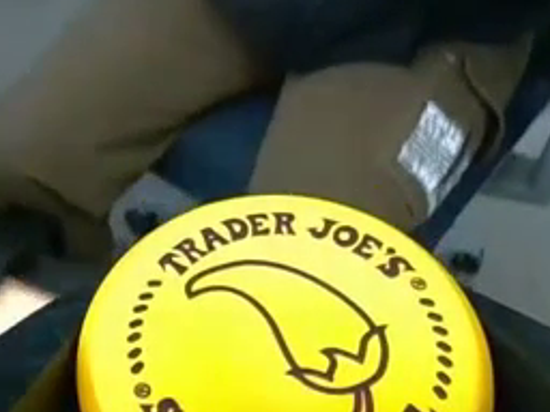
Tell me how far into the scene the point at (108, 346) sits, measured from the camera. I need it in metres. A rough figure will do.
0.08 metres.
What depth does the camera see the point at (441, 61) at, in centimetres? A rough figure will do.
Maybe 81 centimetres.
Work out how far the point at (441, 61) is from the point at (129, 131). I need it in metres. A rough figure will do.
About 0.37 metres apart.
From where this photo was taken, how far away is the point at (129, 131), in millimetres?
Its depth is about 814 millimetres.
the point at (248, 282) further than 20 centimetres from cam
No
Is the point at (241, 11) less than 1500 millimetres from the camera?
Yes
